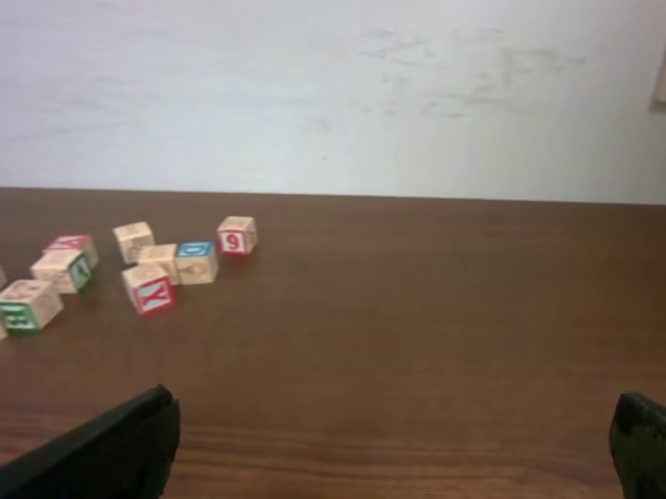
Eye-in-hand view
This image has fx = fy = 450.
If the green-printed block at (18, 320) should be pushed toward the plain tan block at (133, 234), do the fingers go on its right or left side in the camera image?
left

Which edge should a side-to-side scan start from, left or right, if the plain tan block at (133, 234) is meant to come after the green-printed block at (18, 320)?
left

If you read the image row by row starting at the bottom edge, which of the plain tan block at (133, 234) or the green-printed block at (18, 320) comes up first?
the green-printed block

